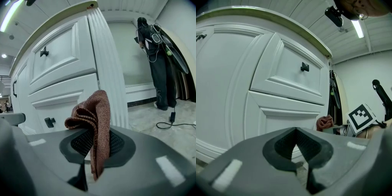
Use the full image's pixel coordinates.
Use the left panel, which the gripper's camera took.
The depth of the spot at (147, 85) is 95 cm.
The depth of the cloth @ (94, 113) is 9 cm.
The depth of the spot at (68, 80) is 11 cm.
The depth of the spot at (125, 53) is 103 cm.
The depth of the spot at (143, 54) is 93 cm.
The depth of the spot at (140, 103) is 101 cm.
